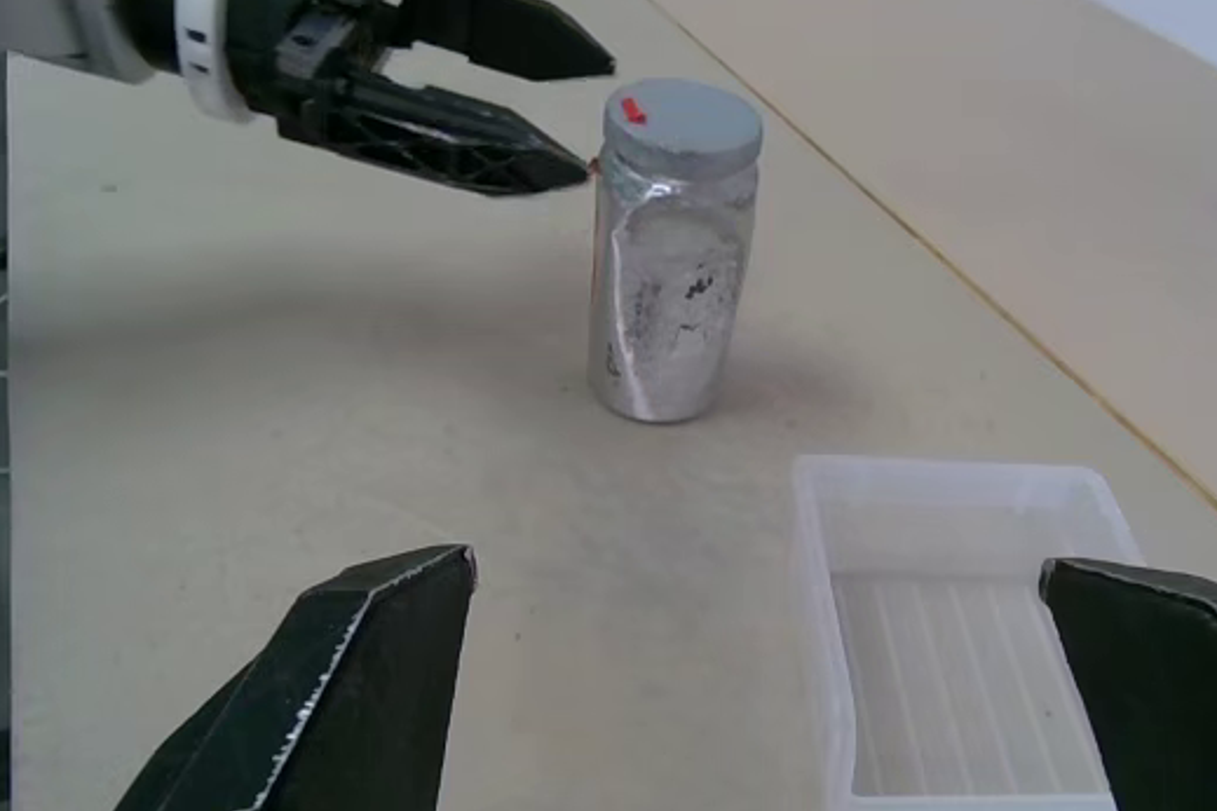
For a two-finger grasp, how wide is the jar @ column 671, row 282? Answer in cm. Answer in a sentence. A gripper closing on the jar @ column 671, row 282 needs an opening of about 5.1 centimeters.
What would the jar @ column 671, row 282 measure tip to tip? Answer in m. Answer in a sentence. Based on the photo, the length of the jar @ column 671, row 282 is estimated at 0.114 meters.
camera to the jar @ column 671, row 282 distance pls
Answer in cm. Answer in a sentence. The z-distance from the camera to the jar @ column 671, row 282 is 30.3 centimeters.
